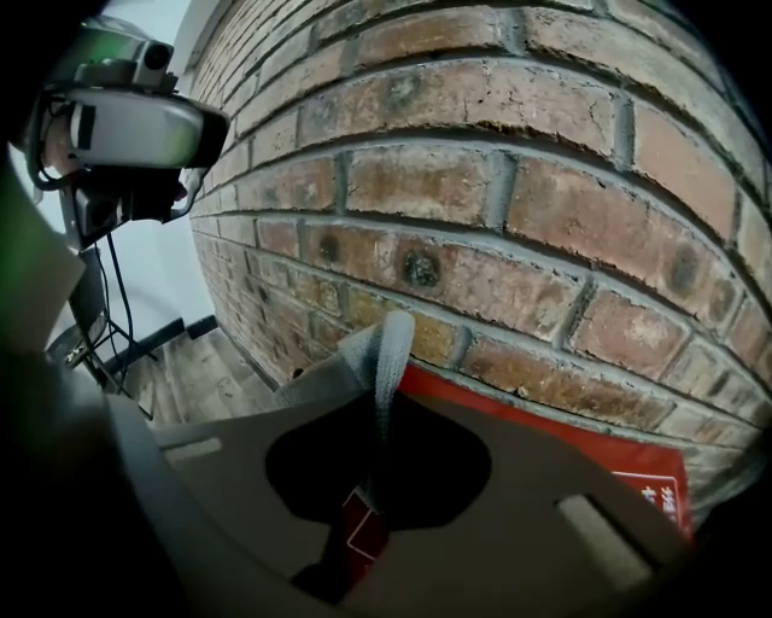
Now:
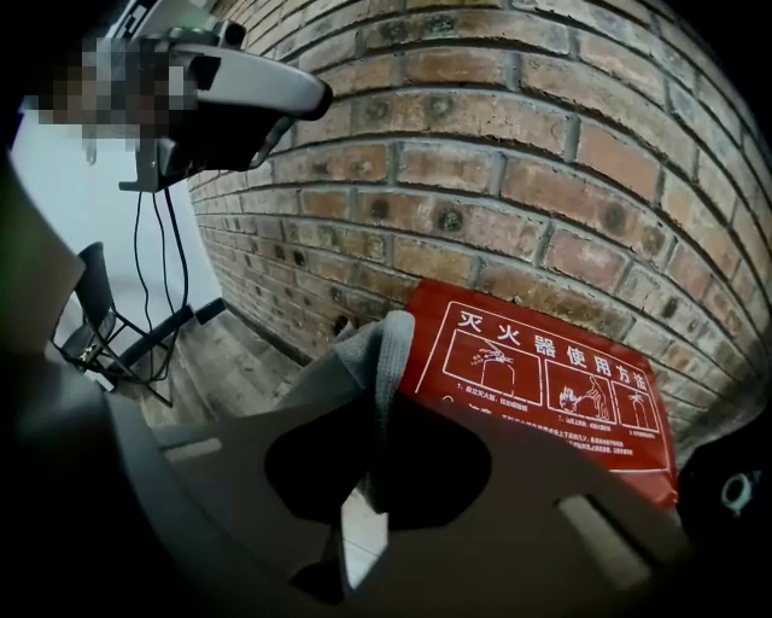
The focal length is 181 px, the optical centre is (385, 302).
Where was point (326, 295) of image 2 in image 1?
[291, 339]
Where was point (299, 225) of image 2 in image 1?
[259, 258]
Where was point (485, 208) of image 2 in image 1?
[478, 251]
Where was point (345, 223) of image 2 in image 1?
[296, 263]
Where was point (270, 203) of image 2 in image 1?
[237, 231]
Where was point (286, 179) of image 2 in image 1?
[245, 205]
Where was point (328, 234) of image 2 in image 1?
[283, 274]
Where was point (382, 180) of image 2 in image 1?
[329, 208]
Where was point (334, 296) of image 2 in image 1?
[298, 343]
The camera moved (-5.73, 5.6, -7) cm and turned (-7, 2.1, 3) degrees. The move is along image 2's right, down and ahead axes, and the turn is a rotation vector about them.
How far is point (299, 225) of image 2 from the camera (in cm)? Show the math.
In image 1: (259, 258)
Lens distortion: too large to triangulate
Depth ~ 31.2 cm
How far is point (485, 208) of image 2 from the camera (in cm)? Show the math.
In image 1: (478, 251)
Lens distortion: too large to triangulate
Depth ~ 17.3 cm
